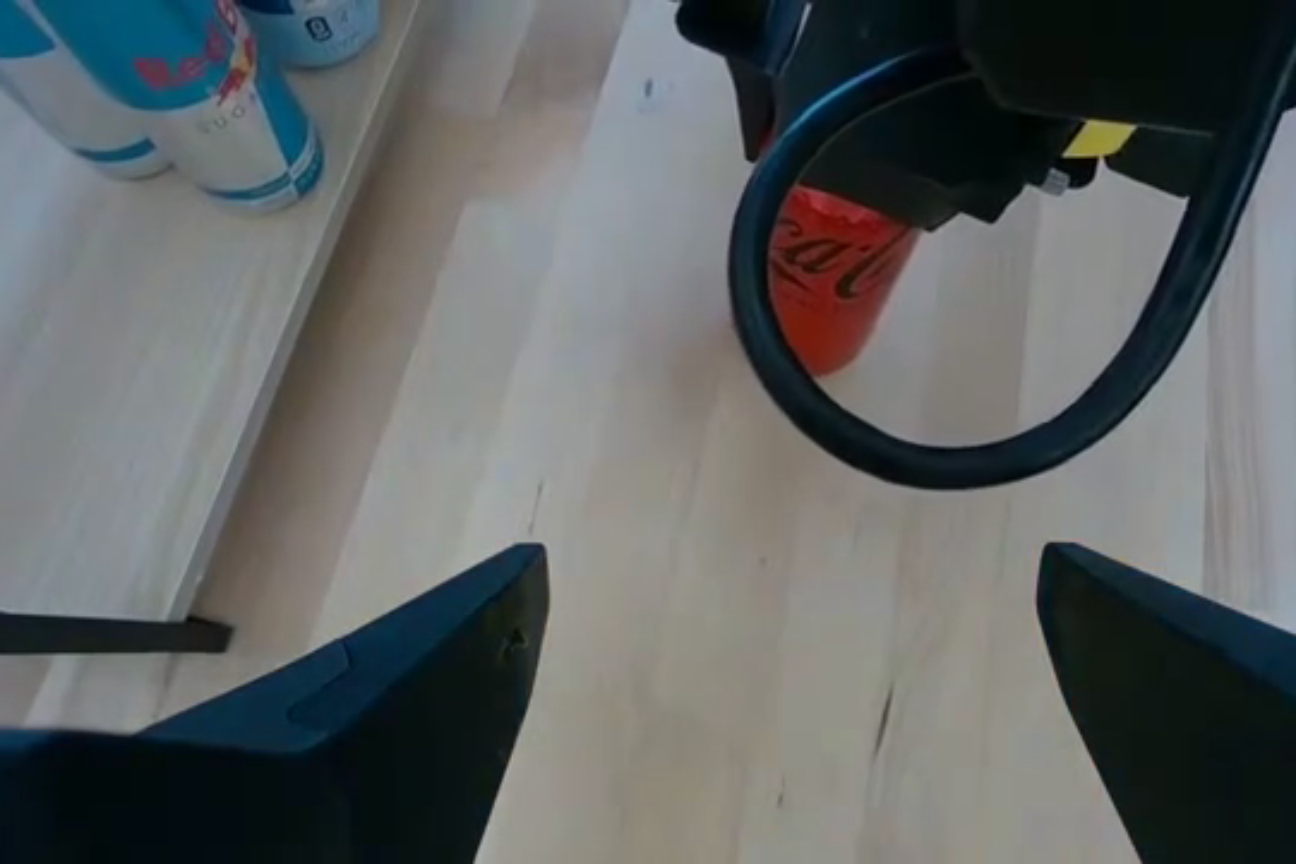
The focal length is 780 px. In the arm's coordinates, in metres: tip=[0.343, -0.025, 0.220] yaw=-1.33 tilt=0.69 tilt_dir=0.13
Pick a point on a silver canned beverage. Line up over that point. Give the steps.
Silver canned beverage: pixel (42, 80)
Spot straight below the gripper: (690, 664)
Error right in the picture ≈ -0.234 m
Error up in the picture ≈ 0.187 m
Picture right, in the arm's axes = (cos(yaw), sin(yaw)) = (cos(-1.33), sin(-1.33)) = (0.238, -0.971)
Picture up, in the arm's axes = (-sin(yaw), cos(yaw)) = (0.971, 0.238)
Move = error right × picture right + error up × picture up = -0.234 × (0.238, -0.971) + 0.187 × (0.971, 0.238) = (0.126, 0.272) m
Target = tip + move = (0.343, -0.025) + (0.126, 0.272) = (0.469, 0.247) m
Length of the move = √(0.126² + 0.272²) = 0.300 m
Lined up already (within 0.02 m)? 0.300 ≥ 0.02, so no
